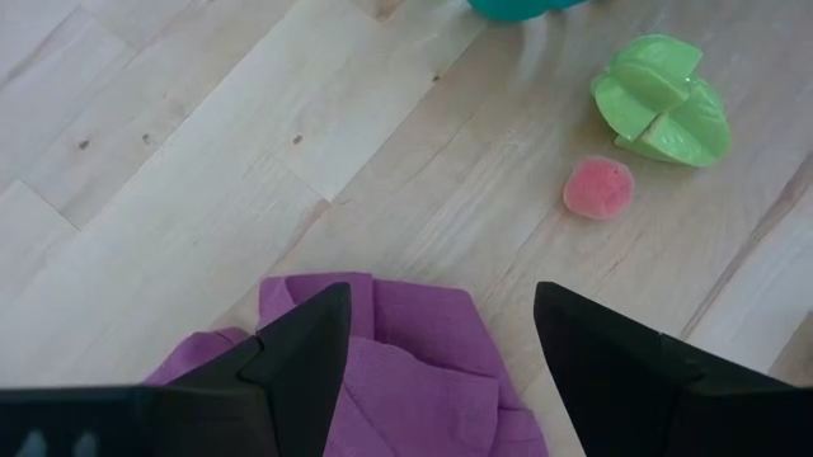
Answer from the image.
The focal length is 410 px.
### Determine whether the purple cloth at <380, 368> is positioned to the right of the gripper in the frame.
No

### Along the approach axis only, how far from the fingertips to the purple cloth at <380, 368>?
2.9 centimetres

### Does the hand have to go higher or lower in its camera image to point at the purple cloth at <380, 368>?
Down

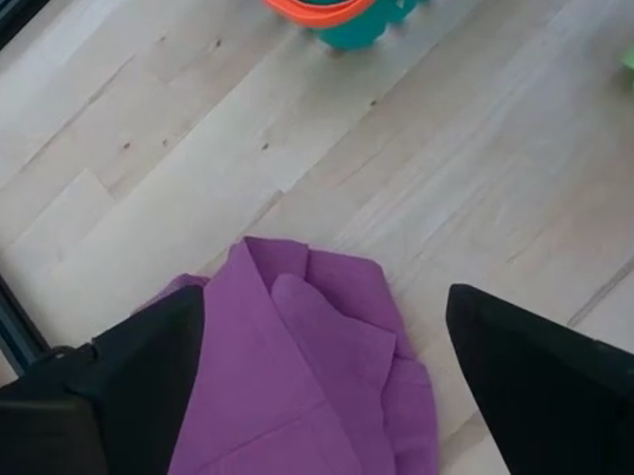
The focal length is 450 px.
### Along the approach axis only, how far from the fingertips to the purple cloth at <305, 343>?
10.7 centimetres

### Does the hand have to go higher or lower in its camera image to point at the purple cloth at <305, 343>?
Down

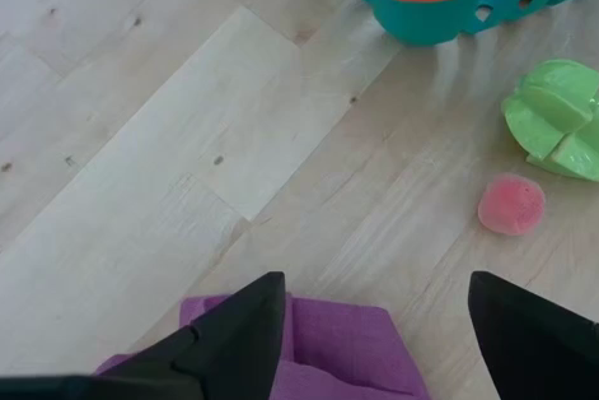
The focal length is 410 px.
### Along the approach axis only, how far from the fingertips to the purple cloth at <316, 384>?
3.4 centimetres

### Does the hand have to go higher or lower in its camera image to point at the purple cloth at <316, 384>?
Down

